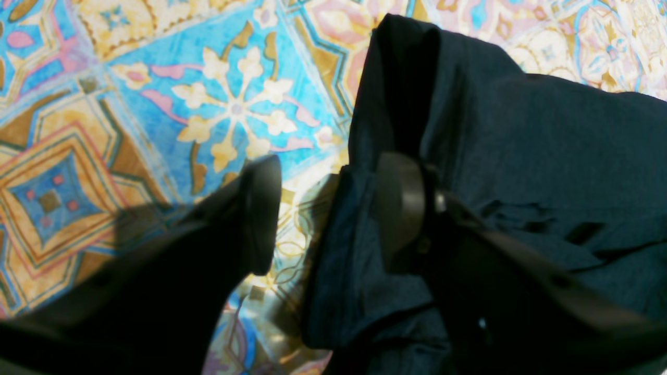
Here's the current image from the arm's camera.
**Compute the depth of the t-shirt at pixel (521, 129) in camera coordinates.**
15.8 cm.

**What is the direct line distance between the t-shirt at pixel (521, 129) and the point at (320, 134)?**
11.2 cm.

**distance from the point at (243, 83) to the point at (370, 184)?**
8.4 cm.

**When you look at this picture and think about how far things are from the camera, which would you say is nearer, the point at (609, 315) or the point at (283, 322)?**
The point at (609, 315).

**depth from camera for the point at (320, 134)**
15.4 cm.

